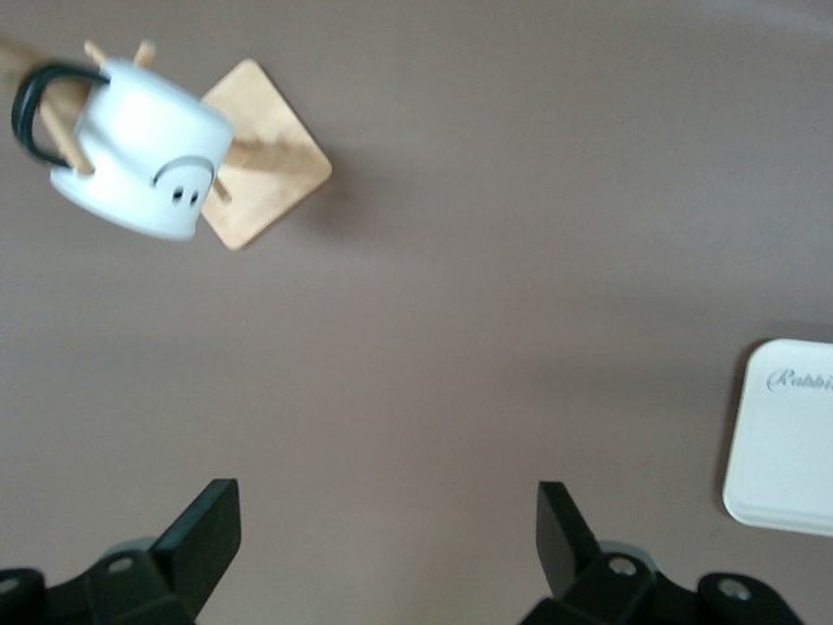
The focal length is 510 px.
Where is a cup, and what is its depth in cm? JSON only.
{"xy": [154, 143], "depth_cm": 31.4}
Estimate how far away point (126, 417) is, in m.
0.66
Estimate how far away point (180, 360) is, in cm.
64.3
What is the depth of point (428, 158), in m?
0.58
